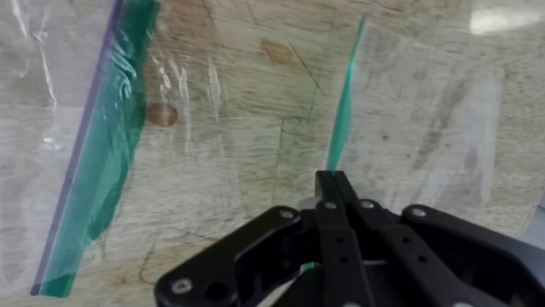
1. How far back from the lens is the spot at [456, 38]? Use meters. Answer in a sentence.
The depth is 0.191 m.
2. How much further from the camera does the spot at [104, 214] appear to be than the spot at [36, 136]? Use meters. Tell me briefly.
Around 0.023 m, I think.
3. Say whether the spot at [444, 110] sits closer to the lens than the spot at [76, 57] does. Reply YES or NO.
NO
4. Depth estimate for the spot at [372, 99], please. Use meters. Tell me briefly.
Roughly 0.191 m.
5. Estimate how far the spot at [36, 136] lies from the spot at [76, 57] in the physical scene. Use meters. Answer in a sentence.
I'd say 0.043 m.
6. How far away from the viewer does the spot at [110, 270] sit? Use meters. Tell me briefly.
Roughly 0.185 m from the viewpoint.
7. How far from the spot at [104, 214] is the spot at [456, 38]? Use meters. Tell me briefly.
Roughly 0.230 m in a straight line.
